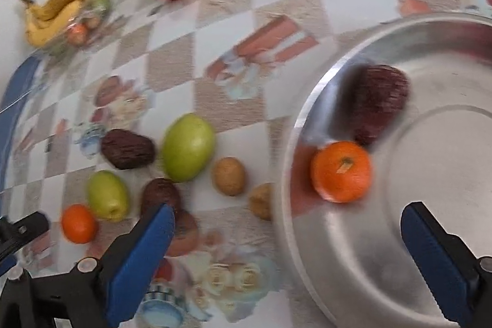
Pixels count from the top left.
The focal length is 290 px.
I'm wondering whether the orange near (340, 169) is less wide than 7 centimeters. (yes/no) Yes.
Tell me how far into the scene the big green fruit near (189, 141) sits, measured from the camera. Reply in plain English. The camera's distance to the big green fruit near (189, 141) comes out to 19.1 centimeters.
